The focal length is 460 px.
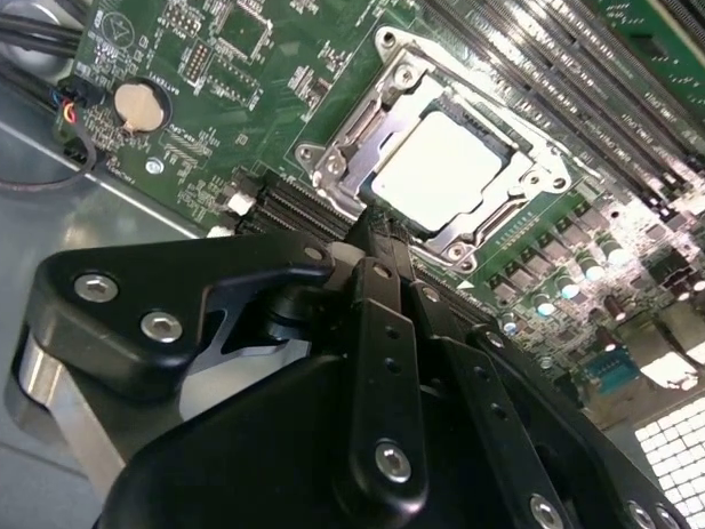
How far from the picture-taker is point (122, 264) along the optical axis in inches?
3.05

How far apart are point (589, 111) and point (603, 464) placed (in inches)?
5.47

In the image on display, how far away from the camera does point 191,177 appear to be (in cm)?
20.5

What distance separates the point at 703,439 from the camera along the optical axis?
0.670 ft

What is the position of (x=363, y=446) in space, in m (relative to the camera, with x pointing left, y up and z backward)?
(-0.002, -0.025, -0.063)

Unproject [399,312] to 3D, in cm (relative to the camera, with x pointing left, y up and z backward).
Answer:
(-1.1, -1.1, -10.7)

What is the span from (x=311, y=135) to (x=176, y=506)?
0.161 m

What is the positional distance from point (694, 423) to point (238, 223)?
0.751 feet

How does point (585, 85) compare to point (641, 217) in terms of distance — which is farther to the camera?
point (641, 217)

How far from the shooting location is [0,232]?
0.515 ft

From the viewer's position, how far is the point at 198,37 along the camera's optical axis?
0.170 m

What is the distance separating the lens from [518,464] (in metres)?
0.072

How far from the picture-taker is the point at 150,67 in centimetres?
17.8

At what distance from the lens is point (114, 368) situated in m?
0.066

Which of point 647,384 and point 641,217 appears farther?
point 647,384

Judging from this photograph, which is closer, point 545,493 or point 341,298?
point 545,493

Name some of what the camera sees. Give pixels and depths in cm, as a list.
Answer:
- green motherboard (199, 48): 17.2 cm
- coin battery (142, 104): 18.0 cm
- cpu cover (367, 111): 17.6 cm
